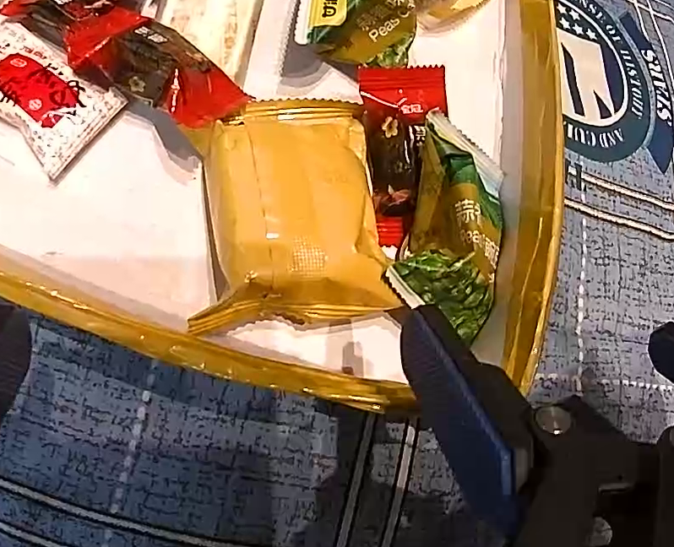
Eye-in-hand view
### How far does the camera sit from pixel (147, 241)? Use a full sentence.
Measured from the camera, pixel (147, 241) is 16.1 cm away.

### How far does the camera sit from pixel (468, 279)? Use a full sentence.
Measured from the camera, pixel (468, 279) is 14.9 cm away.

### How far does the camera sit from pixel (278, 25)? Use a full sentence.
Measured from the camera, pixel (278, 25) is 19.2 cm away.

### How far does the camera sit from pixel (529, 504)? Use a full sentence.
Measured from the camera, pixel (529, 504) is 6.8 cm away.

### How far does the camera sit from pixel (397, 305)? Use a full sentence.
Measured from the camera, pixel (397, 305) is 15.6 cm away.

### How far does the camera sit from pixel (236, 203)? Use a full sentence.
Measured from the camera, pixel (236, 203) is 13.9 cm away.

